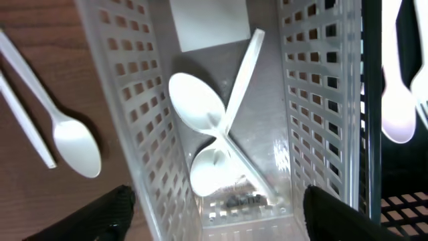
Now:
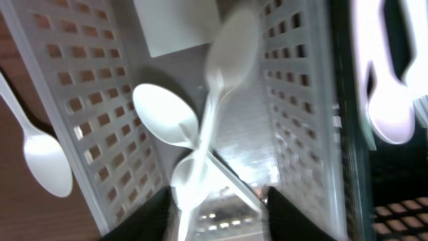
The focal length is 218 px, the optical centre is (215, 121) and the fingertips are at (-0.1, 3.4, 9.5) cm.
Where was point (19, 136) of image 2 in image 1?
[48, 121]
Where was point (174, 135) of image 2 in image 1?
[202, 123]
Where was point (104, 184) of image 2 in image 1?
[147, 167]
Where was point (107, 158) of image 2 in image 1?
[148, 143]
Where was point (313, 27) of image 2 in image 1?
[347, 35]
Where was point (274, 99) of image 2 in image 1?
[293, 96]
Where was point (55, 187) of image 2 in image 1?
[85, 170]
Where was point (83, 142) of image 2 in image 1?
[133, 128]
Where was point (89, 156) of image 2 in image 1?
[137, 141]
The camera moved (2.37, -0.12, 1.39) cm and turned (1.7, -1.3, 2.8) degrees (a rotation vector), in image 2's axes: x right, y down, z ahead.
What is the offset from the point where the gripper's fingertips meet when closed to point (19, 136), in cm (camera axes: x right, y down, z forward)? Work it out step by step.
Same point in image 1: (48, 121)
Lens distortion: small
Without the rotation = (48, 121) rotated by (-1.7, 1.3, -2.8) degrees = (56, 135)
Shift in x = 56 - 19 = 37 px
Pixels from centre = 56 - 215 = -159 px
Depth = (focal length × move right - pixels from centre × move ahead) / shift = (218 × 2.37 - (-159) × 1.39) / 37 = (516.66 - (-221.01)) / 37 = 737.67 / 37 = 19.9 cm
Right of the camera ≈ -18.1 cm
Down from the camera ≈ 1.4 cm
Offset = (right, down, depth) - fingertips = (-18.1, 1.4, 19.9) - (-0.1, 3.4, 9.5) = (-18.0, -2.0, 10.4) cm
Would closing now pinch that exact spot? no
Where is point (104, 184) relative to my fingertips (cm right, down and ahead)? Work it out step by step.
Same point in image 1: (147, 167)
Lens distortion: small
Without the rotation = (147, 167) rotated by (-1.7, 1.3, -2.8) degrees = (154, 177)
Shift in x = 154 - 104 = 50 px
Pixels from centre = 154 - 215 = -61 px
Depth = (focal length × move right - pixels from centre × move ahead) / shift = (218 × 2.37 - (-61) × 1.39) / 50 = (516.66 - (-84.79)) / 50 = 601.45 / 50 = 12.0 cm
Right of the camera = (x - centre x) × depth / focal length = (104 - 215) × 12.0 / 218 = -6.1 cm
Down from the camera = (y - centre y) × depth / focal length = (184 - 121) × 12.0 / 218 = 3.5 cm
Offset = (right, down, depth) - fingertips = (-6.1, 3.5, 12.0) - (-0.1, 3.4, 9.5) = (-6.0, 0.1, 2.5) cm
Would closing now pinch that exact spot? no
